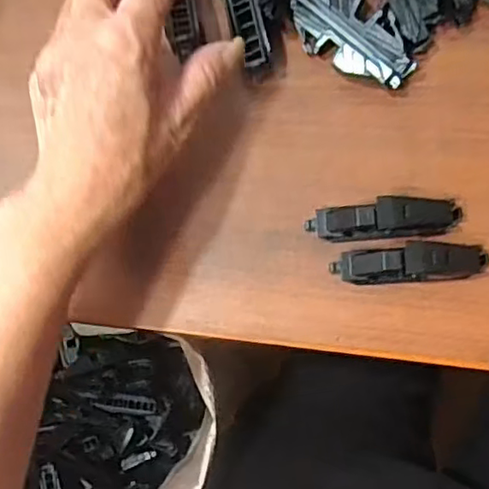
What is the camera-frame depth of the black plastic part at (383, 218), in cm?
34.3
